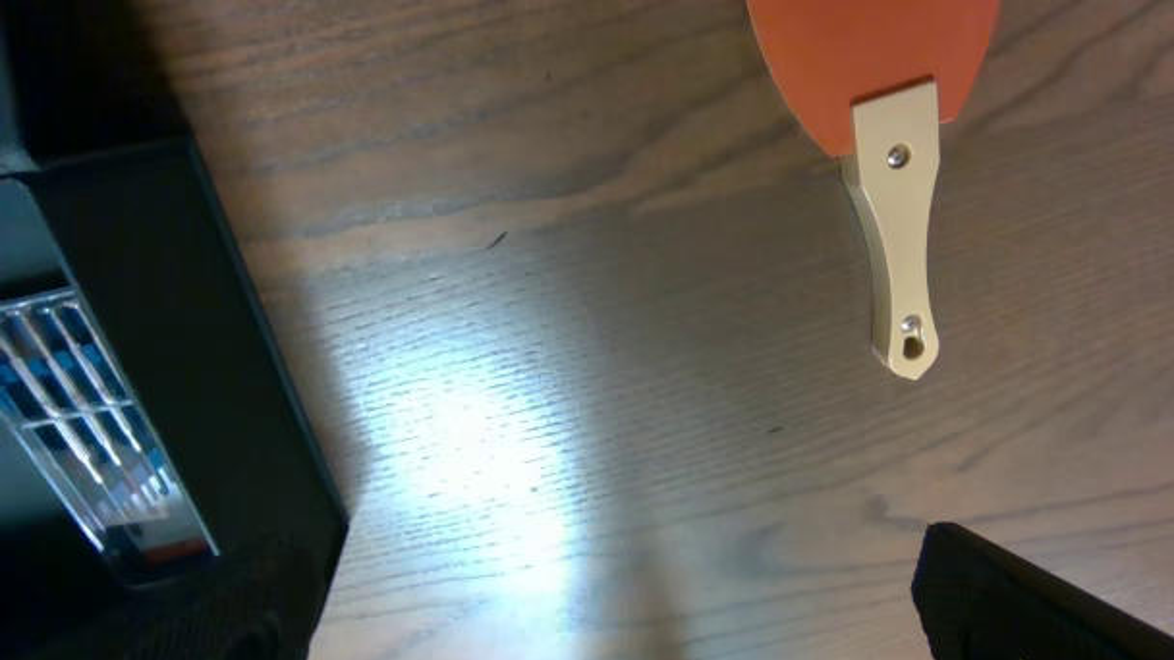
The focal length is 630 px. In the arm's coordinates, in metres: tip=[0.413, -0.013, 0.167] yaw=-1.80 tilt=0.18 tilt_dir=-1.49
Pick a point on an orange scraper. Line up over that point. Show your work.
Orange scraper: pixel (873, 60)
Spot straight below the gripper: (542, 272)
Gap right in the image ≈ 0.123 m
Gap up in the image ≈ 0.082 m
Image right, in the arm's axes = (cos(yaw), sin(yaw)) = (cos(-1.80), sin(-1.80)) = (-0.227, -0.974)
Image up, in the arm's axes = (-sin(yaw), cos(yaw)) = (0.974, -0.227)
Move = gap right * image right + gap up * image up = 0.123 * (-0.227, -0.974) + 0.082 * (0.974, -0.227) = (0.052, -0.138) m
Target = tip + move = (0.413, -0.013) + (0.052, -0.138) = (0.465, -0.151) m
Length of the move = sqrt(0.052^2 + (-0.138)^2) = 0.147 m
Lined up before moving (within 0.02 m)? 0.147 >= 0.02, so no
